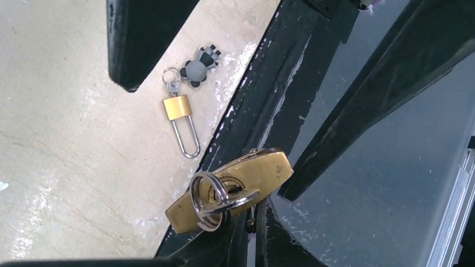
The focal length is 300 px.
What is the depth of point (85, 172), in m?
0.339
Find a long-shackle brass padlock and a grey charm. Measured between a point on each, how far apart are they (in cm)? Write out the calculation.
Long-shackle brass padlock: at (176, 104), depth ≈ 37.0 cm
Grey charm: at (193, 72), depth ≈ 37.5 cm
Difference across the image ≈ 4.5 cm
Depth difference = 37.5 - 37.0 = 0.5 cm
Straight-line distance = √(difference across the image² + depth difference²) = √(4.5² + 0.5²) = 4.5 cm
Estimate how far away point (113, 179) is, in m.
0.353
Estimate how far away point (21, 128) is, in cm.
31.1
